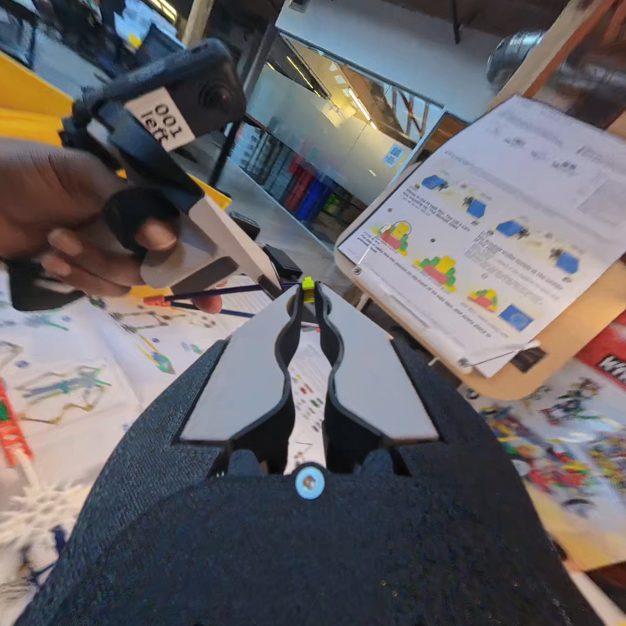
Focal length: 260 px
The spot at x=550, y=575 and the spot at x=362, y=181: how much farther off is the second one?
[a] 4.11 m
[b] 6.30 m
a
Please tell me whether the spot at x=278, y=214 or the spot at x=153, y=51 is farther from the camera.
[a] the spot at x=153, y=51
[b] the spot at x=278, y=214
b
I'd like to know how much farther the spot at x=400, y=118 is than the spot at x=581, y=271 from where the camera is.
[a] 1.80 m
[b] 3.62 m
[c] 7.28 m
b
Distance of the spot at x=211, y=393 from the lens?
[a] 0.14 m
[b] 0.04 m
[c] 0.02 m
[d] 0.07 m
d
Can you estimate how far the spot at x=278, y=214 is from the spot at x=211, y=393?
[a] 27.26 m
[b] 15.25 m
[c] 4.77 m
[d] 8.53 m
c
